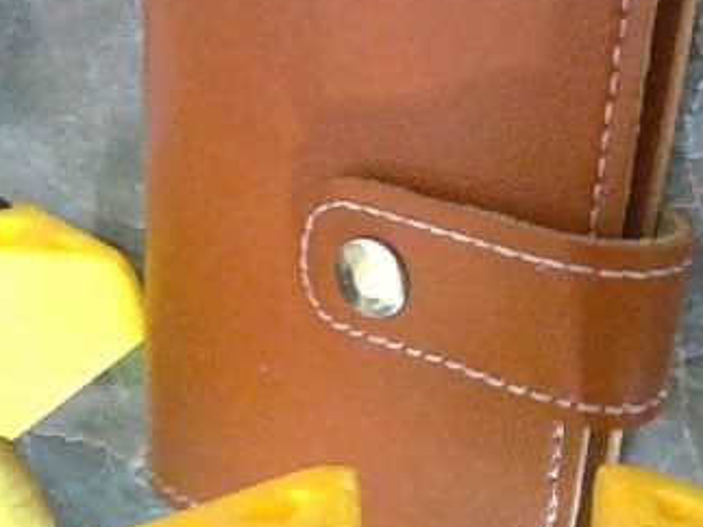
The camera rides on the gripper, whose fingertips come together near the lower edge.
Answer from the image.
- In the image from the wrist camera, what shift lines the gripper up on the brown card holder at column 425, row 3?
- 0.006 m left; 0.050 m up
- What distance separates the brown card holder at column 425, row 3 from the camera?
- 0.092 m
